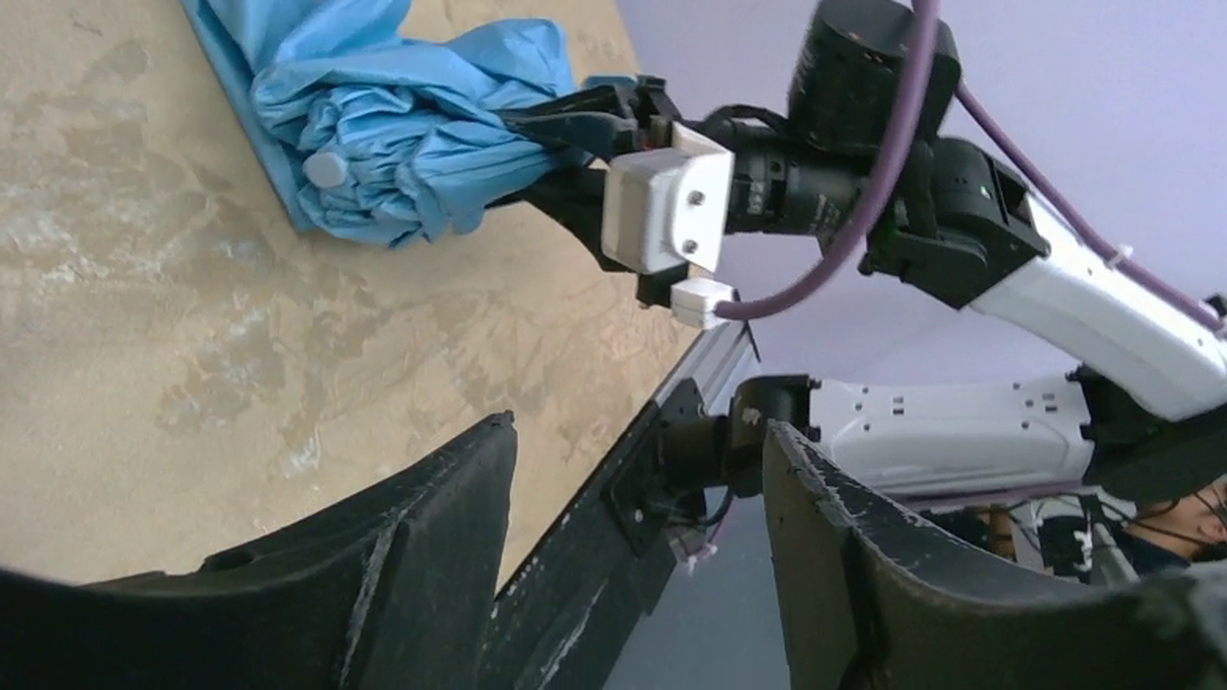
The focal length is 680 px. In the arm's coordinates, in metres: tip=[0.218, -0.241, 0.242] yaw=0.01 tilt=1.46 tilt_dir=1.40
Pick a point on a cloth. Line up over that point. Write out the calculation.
Cloth: pixel (367, 102)
Where the gripper would land: (121, 538)
Offset right in the picture ≈ -0.002 m
Offset up in the picture ≈ 0.184 m
Picture right, in the arm's axes = (cos(yaw), sin(yaw)) = (cos(0.01), sin(0.01)) = (1.000, 0.010)
Picture up, in the arm's axes = (-sin(yaw), cos(yaw)) = (-0.010, 1.000)
Move = offset right × picture right + offset up × picture up = -0.002 × (1.000, 0.010) + 0.184 × (-0.010, 1.000) = (-0.004, 0.184) m
New position = tip + move = (0.218, -0.241) + (-0.004, 0.184) = (0.214, -0.057) m
Distance to move = √((-0.004)² + 0.184²) = 0.184 m
Lined up to begin with (within 0.02 m)? 0.184 ≥ 0.02, so no
